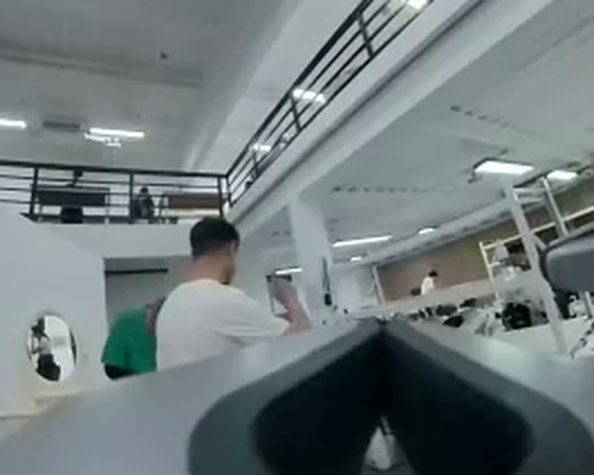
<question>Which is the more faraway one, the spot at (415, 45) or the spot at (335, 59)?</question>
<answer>spot at (335, 59)</answer>
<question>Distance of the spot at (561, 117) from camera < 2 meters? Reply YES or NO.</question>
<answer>NO.</answer>
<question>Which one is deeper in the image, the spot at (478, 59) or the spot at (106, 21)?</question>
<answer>spot at (106, 21)</answer>
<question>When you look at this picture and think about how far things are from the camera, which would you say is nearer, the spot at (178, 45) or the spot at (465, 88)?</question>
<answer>spot at (465, 88)</answer>
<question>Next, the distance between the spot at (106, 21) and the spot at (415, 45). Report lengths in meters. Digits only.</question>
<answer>5.3</answer>
